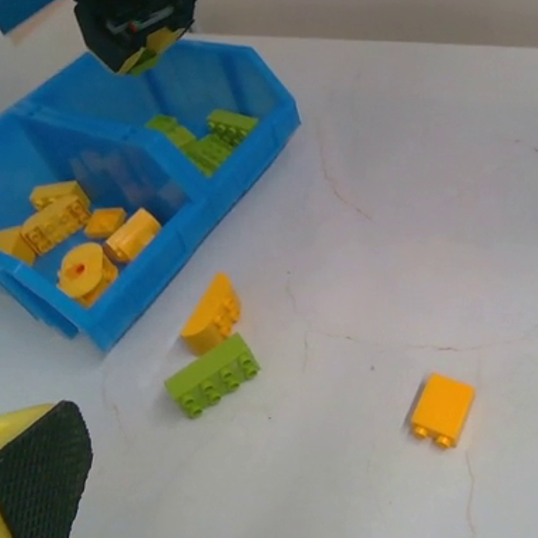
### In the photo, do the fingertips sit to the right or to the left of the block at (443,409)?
left

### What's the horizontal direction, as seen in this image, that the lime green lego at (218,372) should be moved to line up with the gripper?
right

